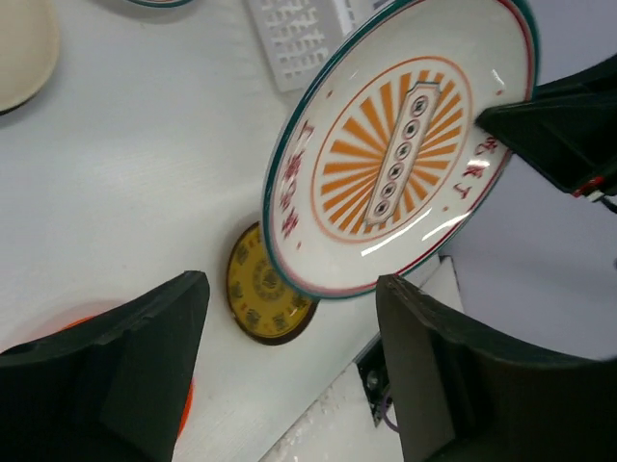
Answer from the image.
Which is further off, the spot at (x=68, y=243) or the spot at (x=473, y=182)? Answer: The spot at (x=68, y=243).
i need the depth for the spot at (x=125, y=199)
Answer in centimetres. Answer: 33.9 centimeters.
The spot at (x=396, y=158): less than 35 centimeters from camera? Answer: Yes.
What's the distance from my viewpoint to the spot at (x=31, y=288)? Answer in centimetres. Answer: 28.4 centimeters.
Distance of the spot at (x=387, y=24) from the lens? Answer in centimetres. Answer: 15.0 centimeters.
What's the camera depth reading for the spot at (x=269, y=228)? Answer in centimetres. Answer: 17.9 centimeters.
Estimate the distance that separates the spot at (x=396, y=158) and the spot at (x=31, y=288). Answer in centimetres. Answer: 28.4 centimeters.
